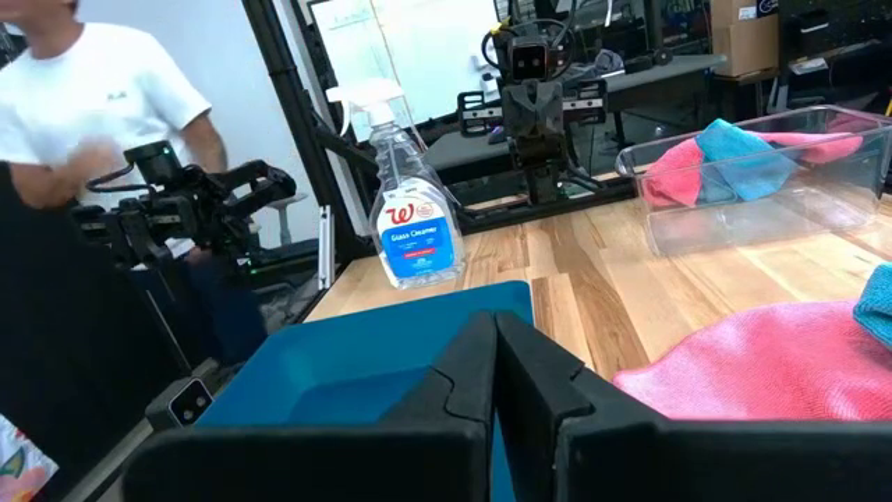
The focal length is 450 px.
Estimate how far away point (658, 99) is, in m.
1.017
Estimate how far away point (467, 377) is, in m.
0.070
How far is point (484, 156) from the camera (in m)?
1.166
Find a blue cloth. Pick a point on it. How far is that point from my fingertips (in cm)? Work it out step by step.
Where the fingertips would meet: pixel (497, 330), depth ~ 10.9 cm
Blue cloth: pixel (757, 175), depth ~ 44.1 cm
Ahead = object depth - fingertip depth = 44.1 - 10.9 = 33.2 cm
Right of the fingertips ~ 28.9 cm
Down from the fingertips ~ -9.6 cm
Distance = sqrt(ahead**2 + right**2 + down**2) = sqrt(33.2**2 + 28.9**2 + (-9.6)**2) = 45.1 cm
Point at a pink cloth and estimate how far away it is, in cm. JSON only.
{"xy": [785, 363], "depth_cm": 28.7}
